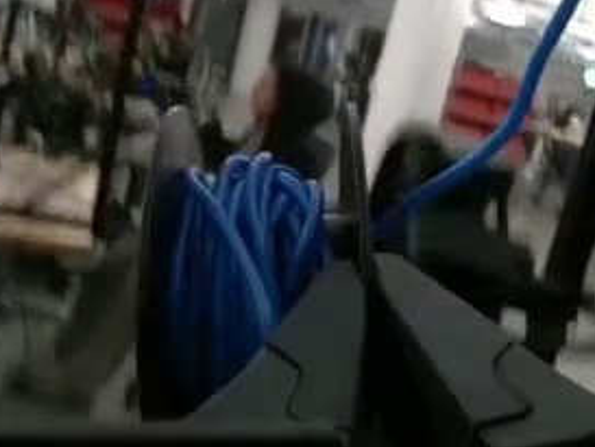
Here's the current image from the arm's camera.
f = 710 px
farther from viewpoint point (x=583, y=197) vs point (x=49, y=112)	point (x=49, y=112)
point (x=286, y=214) farther than point (x=343, y=352) by	51 millimetres
point (x=234, y=53) camera distance	4918 millimetres
estimated depth of point (x=441, y=365)	72 millimetres
